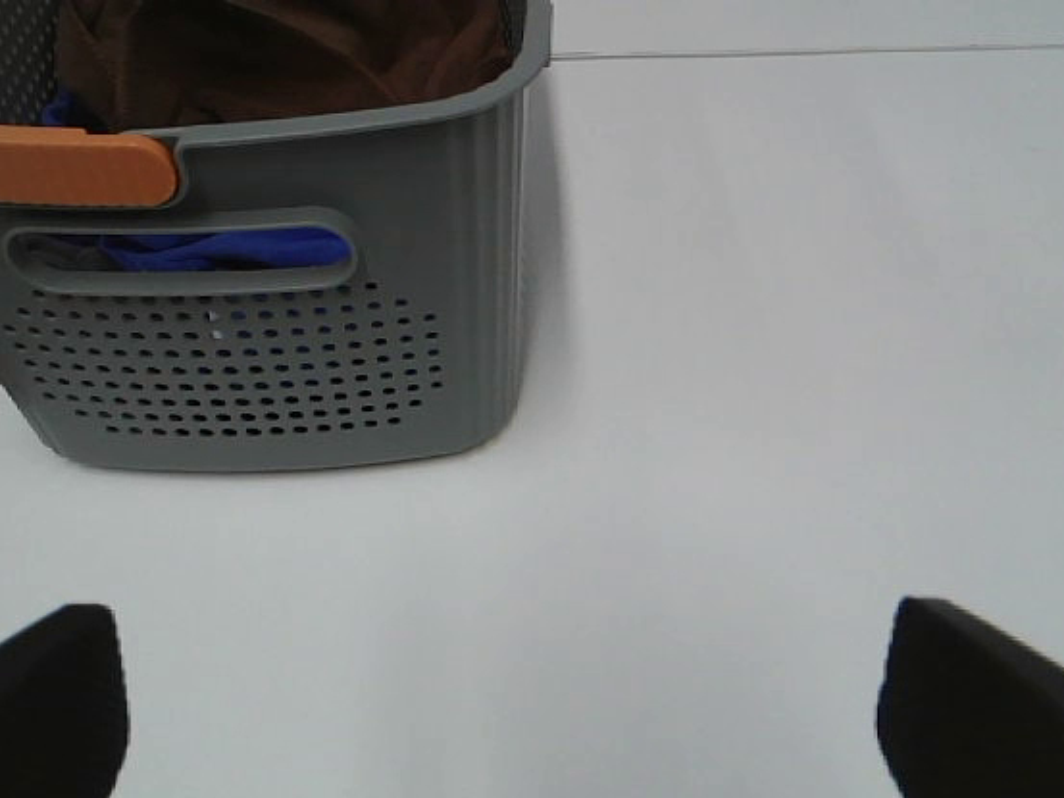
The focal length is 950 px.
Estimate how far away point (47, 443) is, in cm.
44.0
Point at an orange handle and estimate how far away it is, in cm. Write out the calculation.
Position in the image: (14, 164)
Edges: (32, 205), (36, 128)
Apparent span = sqrt((36 - 32)^2 + (205 - 128)^2) = 77 px
Actual span: about 2.5 cm
Distance = focal length * actual span / apparent span = 950 * 2.5 / 77 = 30.8 cm
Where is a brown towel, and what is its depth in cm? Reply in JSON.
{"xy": [147, 62], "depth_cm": 47.1}
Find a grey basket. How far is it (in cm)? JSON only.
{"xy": [374, 360], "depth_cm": 38.7}
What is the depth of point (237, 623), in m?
0.399
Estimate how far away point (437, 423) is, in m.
0.429
